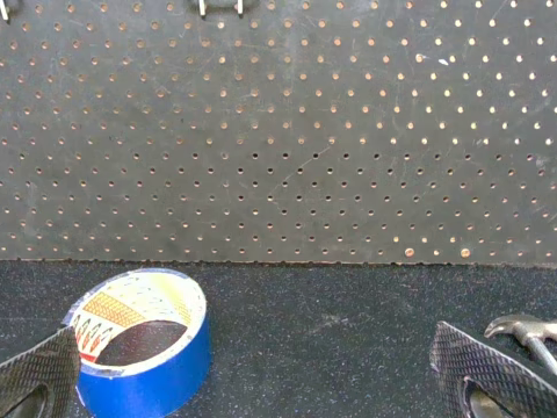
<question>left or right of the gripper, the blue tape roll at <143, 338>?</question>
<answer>Left</answer>
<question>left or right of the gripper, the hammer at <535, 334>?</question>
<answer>Right</answer>
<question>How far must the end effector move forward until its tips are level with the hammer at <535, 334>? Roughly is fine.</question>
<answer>13 centimetres</answer>
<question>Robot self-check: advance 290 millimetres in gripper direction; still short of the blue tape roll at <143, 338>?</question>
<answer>No</answer>
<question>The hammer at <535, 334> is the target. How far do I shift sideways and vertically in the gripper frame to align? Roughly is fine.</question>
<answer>Right: 20 centimetres; down: 13 centimetres</answer>
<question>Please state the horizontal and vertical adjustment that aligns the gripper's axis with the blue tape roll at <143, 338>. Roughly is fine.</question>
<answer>Left: 9 centimetres; down: 15 centimetres</answer>
